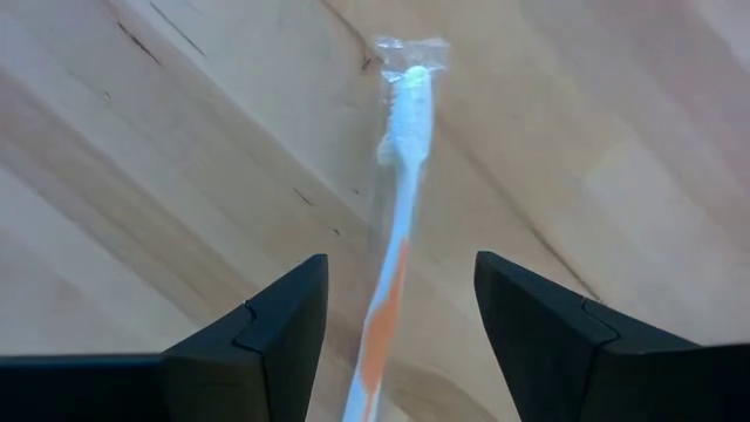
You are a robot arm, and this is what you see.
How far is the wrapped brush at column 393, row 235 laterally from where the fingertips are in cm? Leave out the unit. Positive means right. -0.3
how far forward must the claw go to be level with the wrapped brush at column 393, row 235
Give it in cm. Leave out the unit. 3.3
